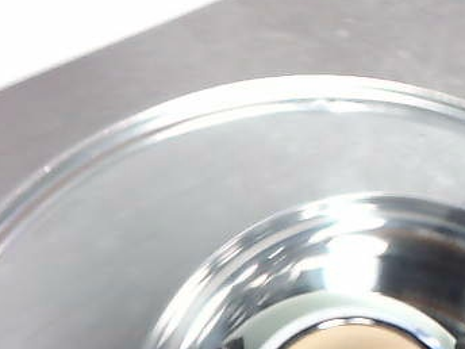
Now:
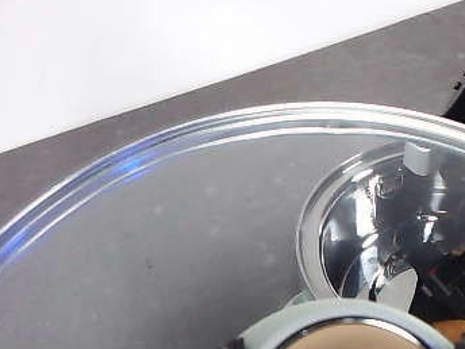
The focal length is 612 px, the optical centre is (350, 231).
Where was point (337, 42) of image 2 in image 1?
[173, 17]
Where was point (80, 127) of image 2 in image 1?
out of view
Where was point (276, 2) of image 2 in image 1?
out of view
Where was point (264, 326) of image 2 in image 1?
moved
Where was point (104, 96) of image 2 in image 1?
out of view
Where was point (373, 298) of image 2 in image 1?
out of view
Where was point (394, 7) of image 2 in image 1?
out of view
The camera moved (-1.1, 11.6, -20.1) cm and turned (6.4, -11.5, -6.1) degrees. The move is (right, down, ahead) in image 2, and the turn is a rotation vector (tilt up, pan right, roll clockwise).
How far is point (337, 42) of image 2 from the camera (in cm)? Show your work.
Same point in image 1: (173, 17)
Lens distortion: small
Without the rotation = (173, 17) rotated by (-6.4, 11.5, 6.1) degrees = (322, 87)
Disparity in y = 87 - 42 = 45 px
Pixels from centre = 87 - 231 = -144 px
Depth = (focal length · move down - pixels from centre · move ahead) / disparity = (612 · 11.6 - (-144) · (-20.1)) / 45 = (7099.2 - 2894.4) / 45 = 4204.8 / 45 = 93.4 cm
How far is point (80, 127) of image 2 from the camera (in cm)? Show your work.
Same point in image 1: out of view, so can't triangulate
Estimated depth ≈ 83.6 cm
